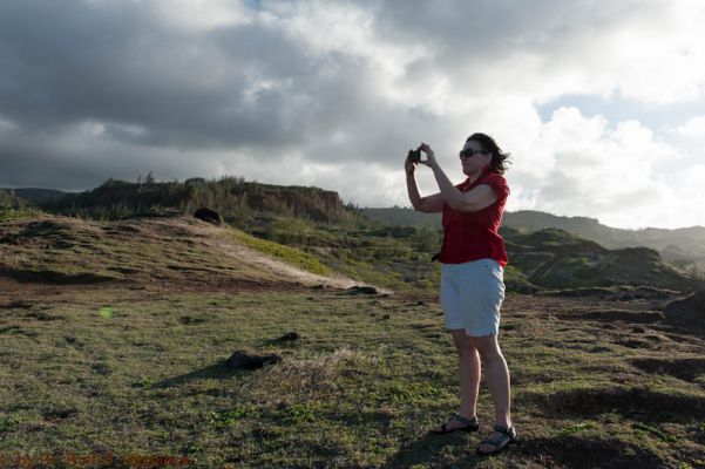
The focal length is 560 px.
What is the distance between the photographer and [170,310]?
13.6 m

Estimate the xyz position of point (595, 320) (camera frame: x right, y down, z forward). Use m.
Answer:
(5.09, 1.81, 11.66)

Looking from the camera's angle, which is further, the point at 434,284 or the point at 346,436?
the point at 434,284

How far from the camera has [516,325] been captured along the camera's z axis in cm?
996

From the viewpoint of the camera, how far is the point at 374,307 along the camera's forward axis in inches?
546

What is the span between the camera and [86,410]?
5703 millimetres

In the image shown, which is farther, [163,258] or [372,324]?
[163,258]

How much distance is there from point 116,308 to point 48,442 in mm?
9379

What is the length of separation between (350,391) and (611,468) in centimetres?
270

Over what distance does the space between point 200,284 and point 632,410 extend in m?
18.0

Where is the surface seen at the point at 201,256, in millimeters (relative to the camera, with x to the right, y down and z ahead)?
(-7158, 1026, 26312)

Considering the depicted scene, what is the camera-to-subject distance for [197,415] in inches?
214

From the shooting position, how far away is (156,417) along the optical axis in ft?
17.6

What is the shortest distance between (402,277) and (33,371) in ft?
106

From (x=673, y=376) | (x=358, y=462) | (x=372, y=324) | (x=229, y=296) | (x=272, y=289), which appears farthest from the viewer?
(x=272, y=289)

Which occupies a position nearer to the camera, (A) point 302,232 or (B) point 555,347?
(B) point 555,347

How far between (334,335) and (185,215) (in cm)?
2779

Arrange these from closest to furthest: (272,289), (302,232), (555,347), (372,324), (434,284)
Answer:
(555,347) → (372,324) → (272,289) → (434,284) → (302,232)

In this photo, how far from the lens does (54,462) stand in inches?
171

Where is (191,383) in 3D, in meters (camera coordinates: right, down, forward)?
(-1.92, 1.78, 6.63)

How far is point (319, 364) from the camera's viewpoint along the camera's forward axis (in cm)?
675

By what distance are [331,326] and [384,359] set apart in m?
3.60

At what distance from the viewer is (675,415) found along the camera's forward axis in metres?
4.98
